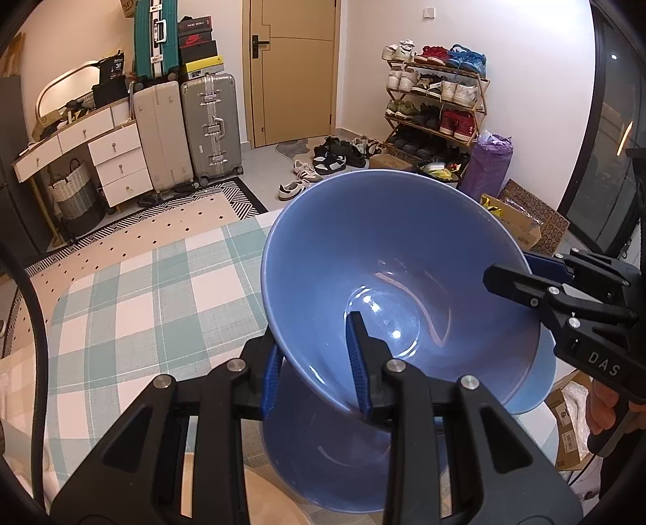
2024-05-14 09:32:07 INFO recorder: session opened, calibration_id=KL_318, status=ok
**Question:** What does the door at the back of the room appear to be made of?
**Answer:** Wood, apparently

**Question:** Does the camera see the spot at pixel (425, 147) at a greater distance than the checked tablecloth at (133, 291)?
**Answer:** yes

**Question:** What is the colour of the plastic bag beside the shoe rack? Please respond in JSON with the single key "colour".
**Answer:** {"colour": "purple"}

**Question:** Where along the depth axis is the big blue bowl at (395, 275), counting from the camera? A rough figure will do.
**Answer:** 21 centimetres

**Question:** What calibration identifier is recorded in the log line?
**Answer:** KL_318

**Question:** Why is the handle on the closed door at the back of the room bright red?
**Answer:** The door handle is not bright red; it is black.

